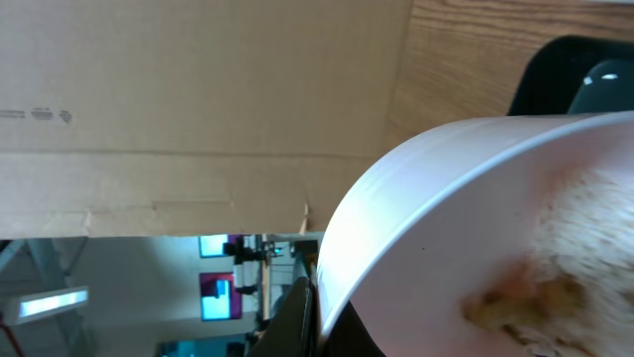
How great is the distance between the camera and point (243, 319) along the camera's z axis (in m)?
3.582

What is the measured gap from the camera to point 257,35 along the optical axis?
0.408m

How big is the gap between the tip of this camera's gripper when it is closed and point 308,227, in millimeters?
487

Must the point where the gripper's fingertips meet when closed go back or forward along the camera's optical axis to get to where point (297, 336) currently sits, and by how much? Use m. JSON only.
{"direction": "back", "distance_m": 0.034}

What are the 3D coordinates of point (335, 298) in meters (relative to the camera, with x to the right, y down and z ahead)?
(0.004, 0.026, 0.069)

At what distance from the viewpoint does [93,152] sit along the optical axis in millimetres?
430

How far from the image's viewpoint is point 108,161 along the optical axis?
1.445 ft

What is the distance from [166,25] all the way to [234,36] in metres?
0.078

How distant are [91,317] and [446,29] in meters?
4.465

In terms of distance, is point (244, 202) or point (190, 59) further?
point (244, 202)

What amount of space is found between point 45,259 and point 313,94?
14.022 ft

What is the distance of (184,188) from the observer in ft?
1.602

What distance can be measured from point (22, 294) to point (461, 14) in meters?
4.621

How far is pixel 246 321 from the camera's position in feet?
11.770

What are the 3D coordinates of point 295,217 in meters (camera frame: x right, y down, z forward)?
(-0.039, 0.066, 0.562)

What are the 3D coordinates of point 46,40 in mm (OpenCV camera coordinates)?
(-306, -157, 359)

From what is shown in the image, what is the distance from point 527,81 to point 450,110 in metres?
0.139

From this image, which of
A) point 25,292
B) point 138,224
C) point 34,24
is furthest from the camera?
point 25,292

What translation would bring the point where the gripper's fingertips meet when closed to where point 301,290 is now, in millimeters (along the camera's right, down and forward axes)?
(-3, -5, -12)

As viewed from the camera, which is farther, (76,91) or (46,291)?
(46,291)

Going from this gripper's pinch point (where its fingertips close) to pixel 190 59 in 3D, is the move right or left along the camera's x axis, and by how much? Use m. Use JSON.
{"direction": "left", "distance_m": 0.160}

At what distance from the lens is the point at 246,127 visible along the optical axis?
18.28 inches

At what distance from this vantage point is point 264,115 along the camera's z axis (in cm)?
46.2

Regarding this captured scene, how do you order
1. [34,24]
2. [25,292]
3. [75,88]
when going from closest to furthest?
[34,24]
[75,88]
[25,292]

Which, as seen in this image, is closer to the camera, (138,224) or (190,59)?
(190,59)

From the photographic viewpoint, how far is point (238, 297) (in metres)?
3.345

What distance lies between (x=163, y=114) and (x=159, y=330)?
4.032 m
